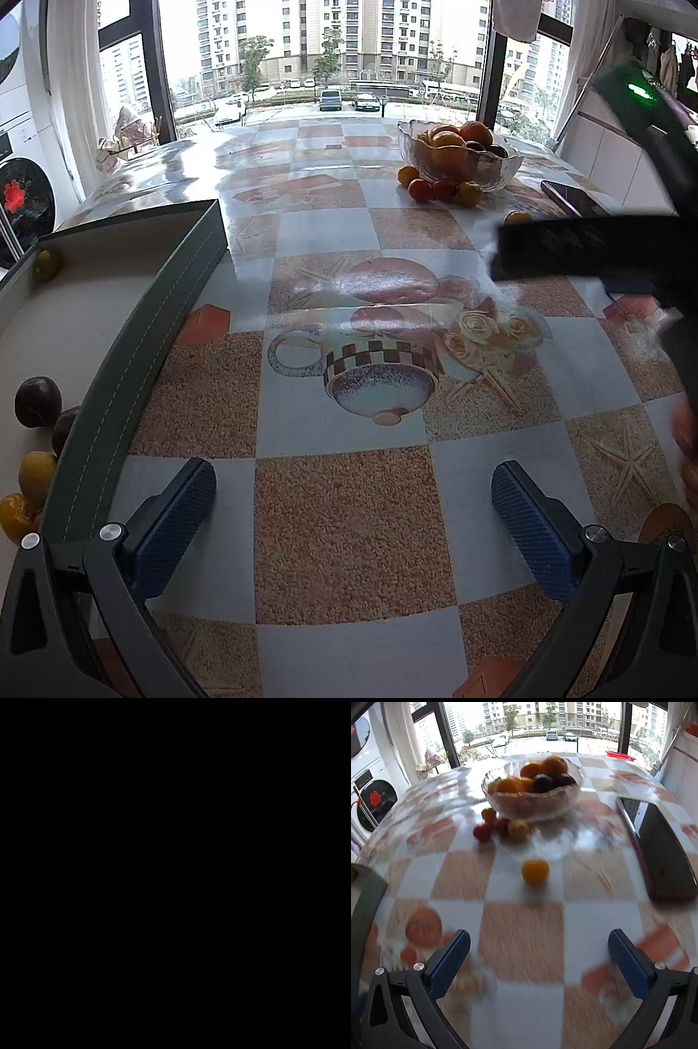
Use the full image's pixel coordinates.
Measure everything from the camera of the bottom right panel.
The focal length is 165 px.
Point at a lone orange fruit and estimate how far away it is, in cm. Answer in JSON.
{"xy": [534, 872], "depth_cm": 12.5}
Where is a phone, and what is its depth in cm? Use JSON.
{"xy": [658, 851], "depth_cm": 14.0}
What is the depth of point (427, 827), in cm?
21.0
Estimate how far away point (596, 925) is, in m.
0.118
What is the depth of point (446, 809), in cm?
23.1
